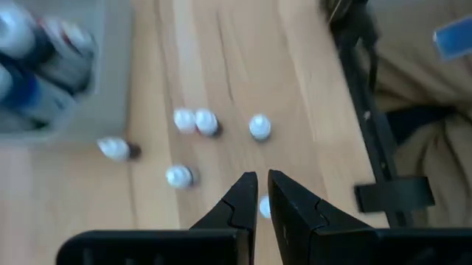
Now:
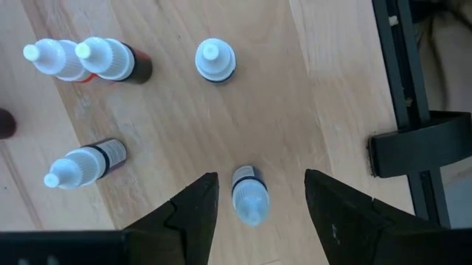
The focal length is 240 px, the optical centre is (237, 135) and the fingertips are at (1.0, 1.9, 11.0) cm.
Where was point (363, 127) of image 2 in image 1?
[351, 179]
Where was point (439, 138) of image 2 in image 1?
[406, 189]
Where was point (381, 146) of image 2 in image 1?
[363, 191]
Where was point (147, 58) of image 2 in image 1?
[221, 125]
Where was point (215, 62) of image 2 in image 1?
[260, 127]
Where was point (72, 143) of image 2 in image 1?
[168, 168]
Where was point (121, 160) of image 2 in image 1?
[195, 181]
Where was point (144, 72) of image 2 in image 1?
[219, 132]
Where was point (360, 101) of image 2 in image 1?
[348, 162]
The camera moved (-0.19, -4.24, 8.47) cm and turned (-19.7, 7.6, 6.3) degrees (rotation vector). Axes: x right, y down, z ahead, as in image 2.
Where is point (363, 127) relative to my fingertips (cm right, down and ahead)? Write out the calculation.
Same point in image 1: (351, 179)
Lens distortion: small
Corrected for the turn = (351, 179) rotated by (19.7, -7.6, -6.3) degrees = (314, 85)
Shift in x = 314 - 363 = -49 px
Pixels from centre = 314 - 237 = 77 px
Depth = (focal length * move right - pixels from centre * move ahead) / shift = (240 * (-0.19) - 77 * 8.47) / (-49) = (-45.6 - 652.19) / (-49) = -697.79 / (-49) = 14.2 cm
Right of the camera = (x - centre x) * depth / focal length = (363 - 237) * 14.2 / 240 = 7.5 cm
Down from the camera = (y - centre y) * depth / focal length = (127 - 135) * 14.2 / 240 = -0.5 cm
Offset = (right, down, depth) - fingertips = (7.5, -0.5, 14.2) - (1.0, 1.9, 11.0) = (6.5, -2.4, 3.2) cm
If I closed now, would that point be between the fingertips? no
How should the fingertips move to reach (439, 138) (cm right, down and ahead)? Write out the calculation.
Same point in image 1: (406, 189)
Lens distortion: small
Corrected for the turn = (406, 189) rotated by (19.7, -7.6, -6.3) degrees = (362, 89)
Shift in x = 362 - 439 = -77 px
Pixels from centre = 362 - 237 = 125 px
Depth = (focal length * move right - pixels from centre * move ahead) / shift = (240 * (-0.19) - 125 * 8.47) / (-77) = (-45.6 - 1058.75) / (-77) = -1104.35 / (-77) = 14.3 cm
Right of the camera ≈ 12.2 cm
Down from the camera ≈ 0.2 cm
Offset = (right, down, depth) - fingertips = (12.2, 0.2, 14.3) - (1.0, 1.9, 11.0) = (11.2, -1.7, 3.3) cm
If I closed now, would that point be between the fingertips? no
